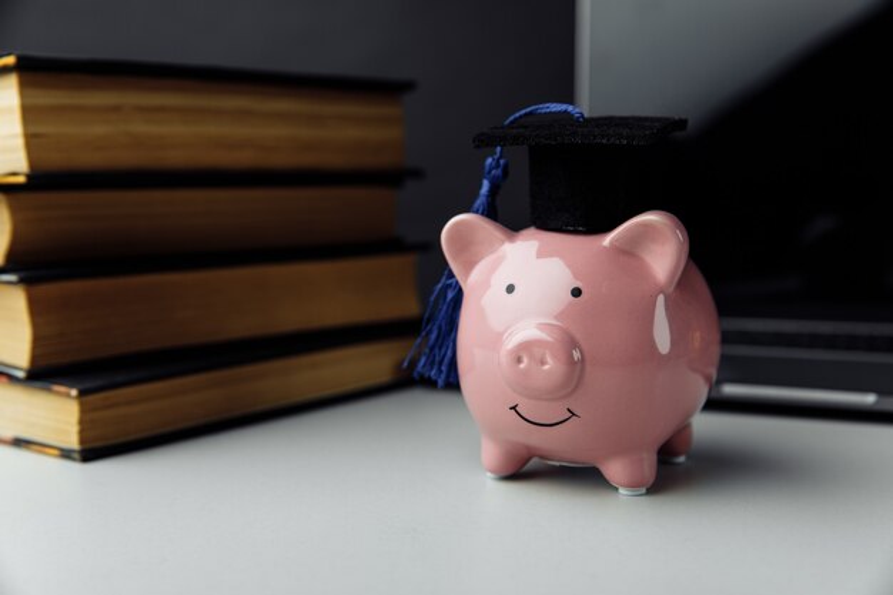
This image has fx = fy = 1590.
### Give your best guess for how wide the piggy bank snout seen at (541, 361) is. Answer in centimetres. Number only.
2.8

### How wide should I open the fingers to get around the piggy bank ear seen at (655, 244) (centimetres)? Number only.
2.5

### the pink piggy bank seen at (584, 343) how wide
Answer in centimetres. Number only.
10.5

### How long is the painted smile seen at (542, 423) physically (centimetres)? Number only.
2.4

